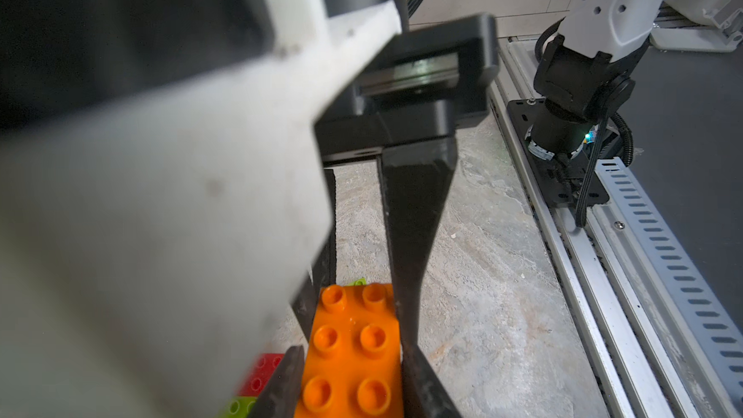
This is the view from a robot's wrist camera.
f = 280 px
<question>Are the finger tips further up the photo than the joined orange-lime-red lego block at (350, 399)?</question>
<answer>yes</answer>
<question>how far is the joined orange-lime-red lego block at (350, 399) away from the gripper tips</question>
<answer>18 mm</answer>
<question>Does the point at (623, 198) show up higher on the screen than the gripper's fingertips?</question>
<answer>yes</answer>
